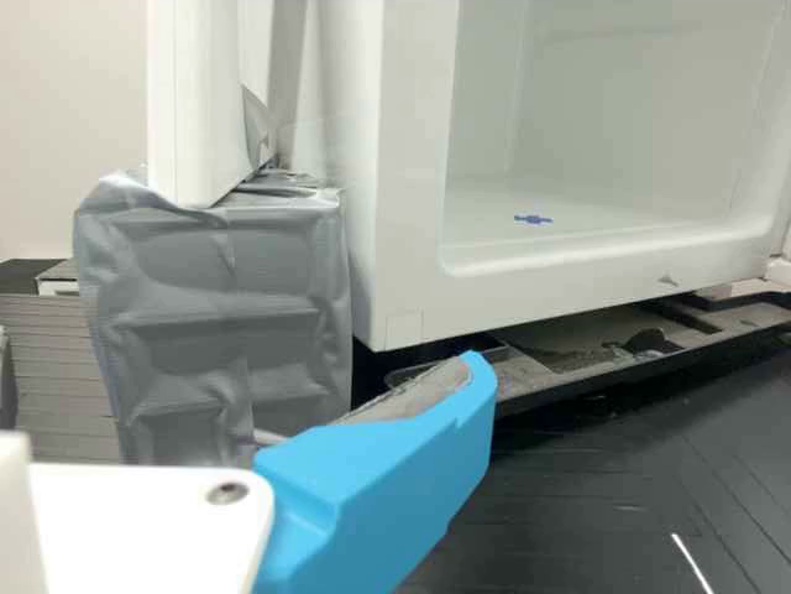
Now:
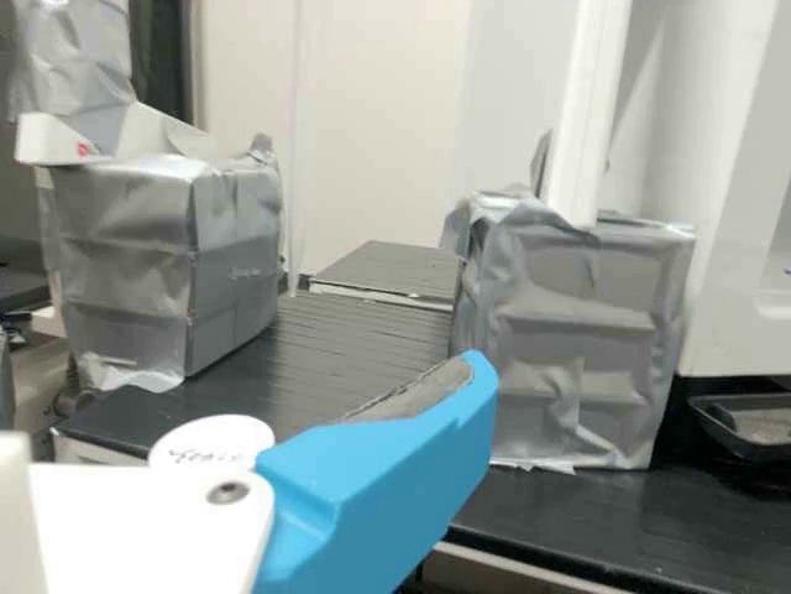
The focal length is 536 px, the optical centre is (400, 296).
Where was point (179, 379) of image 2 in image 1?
out of view
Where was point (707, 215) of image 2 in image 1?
[367, 176]
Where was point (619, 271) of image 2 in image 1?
[259, 253]
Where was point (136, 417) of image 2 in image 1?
out of view
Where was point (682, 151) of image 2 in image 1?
[344, 103]
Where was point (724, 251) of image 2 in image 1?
[392, 214]
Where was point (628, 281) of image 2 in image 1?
[273, 263]
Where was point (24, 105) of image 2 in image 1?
out of view
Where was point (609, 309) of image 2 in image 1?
[260, 298]
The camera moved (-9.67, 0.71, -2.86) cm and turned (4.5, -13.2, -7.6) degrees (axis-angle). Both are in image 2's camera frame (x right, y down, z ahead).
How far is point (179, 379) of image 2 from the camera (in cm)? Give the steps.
Match in image 1: out of view, so can't triangulate
Depth by eye ≈ 29.8 cm
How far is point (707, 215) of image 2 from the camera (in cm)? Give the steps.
Match in image 1: (367, 176)
Lens distortion: small
Corrected for the turn = (367, 176) rotated by (-4.5, 13.2, 7.6) degrees = (504, 223)
Parallax in x = 504 - 707 = -203 px
Pixels from centre = 504 - 400 = 104 px
Depth = (focal length * move right - pixels from centre * move ahead) / parallax = (536 * (-9.67) - 104 * (-2.86)) / (-203) = (-5183.12 - (-297.44)) / (-203) = -4885.68 / (-203) = 24.1 cm
